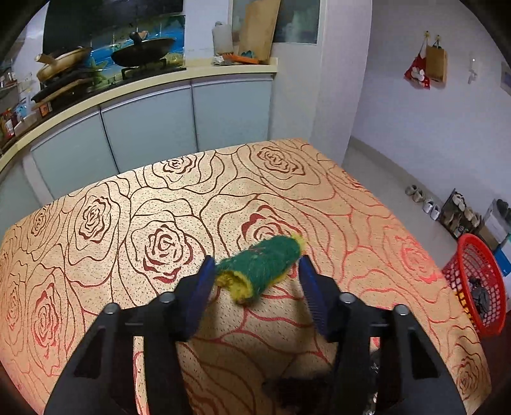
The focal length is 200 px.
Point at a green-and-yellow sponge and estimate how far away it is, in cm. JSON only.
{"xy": [260, 272], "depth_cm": 11.3}
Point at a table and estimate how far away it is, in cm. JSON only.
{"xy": [127, 198], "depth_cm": 20.8}
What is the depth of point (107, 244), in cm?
15.8
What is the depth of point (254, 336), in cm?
11.7
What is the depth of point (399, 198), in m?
1.329
